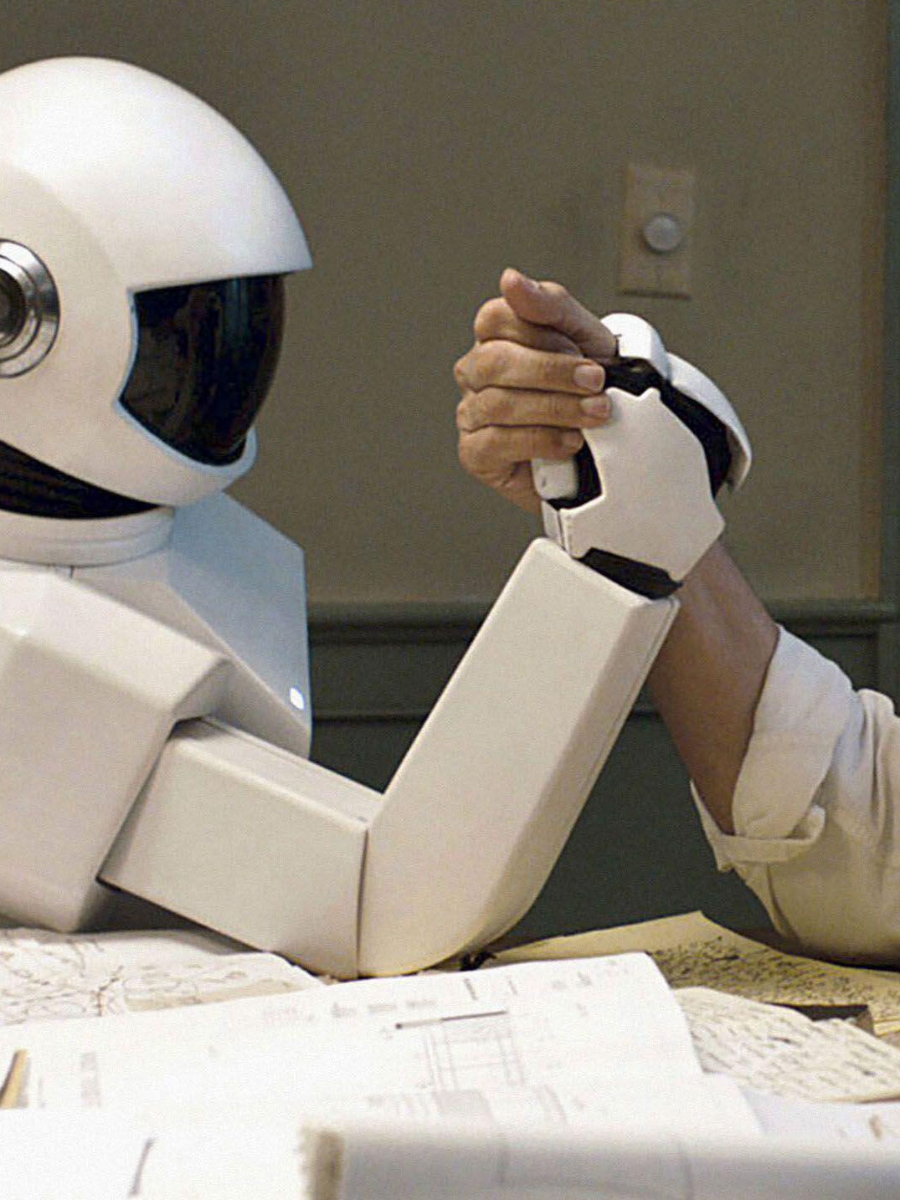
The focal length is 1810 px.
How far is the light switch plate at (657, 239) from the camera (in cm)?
218.9
